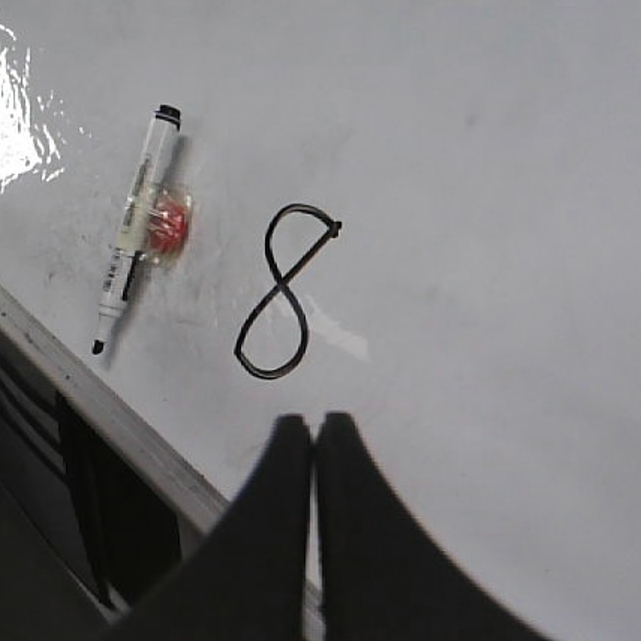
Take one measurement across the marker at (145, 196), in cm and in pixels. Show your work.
True size: about 14.0 cm
Edges: (101, 351), (171, 106)
Apparent size = sqrt((171 - 101)^2 + (351 - 106)^2) = 255 px
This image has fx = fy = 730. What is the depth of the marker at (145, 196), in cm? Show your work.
Depth = focal length * true size / apparent size = 730 * 14.0 / 255 = 40.1 cm
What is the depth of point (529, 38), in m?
0.32
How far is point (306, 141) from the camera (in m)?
0.37
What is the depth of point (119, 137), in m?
0.45
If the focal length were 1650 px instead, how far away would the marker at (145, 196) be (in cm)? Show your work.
Depth = focal length * true size / apparent size = 1650 * 14.0 / 255 = 90.6 cm
